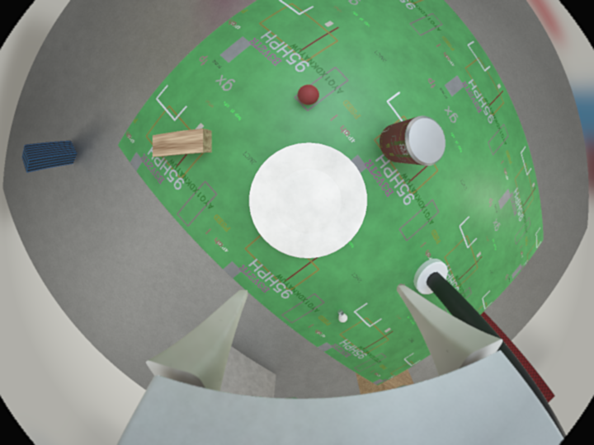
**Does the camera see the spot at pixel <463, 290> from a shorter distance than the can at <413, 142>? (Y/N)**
N

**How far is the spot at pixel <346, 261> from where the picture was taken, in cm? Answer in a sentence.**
In this image, the depth of the spot at pixel <346, 261> is roughly 42.5cm.

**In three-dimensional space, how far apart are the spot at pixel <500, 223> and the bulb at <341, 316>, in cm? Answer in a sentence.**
In the real scene, the spot at pixel <500, 223> and the bulb at <341, 316> are separated by 50.5cm, point to point.

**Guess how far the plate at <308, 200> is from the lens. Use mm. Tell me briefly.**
From the lens, the plate at <308, 200> is about 385mm away.

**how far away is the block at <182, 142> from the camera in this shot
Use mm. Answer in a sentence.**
The range from the camera to the block at <182, 142> is 319mm.

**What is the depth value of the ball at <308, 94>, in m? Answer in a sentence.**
From where the picture was taken, the ball at <308, 94> is about 0.299m away.

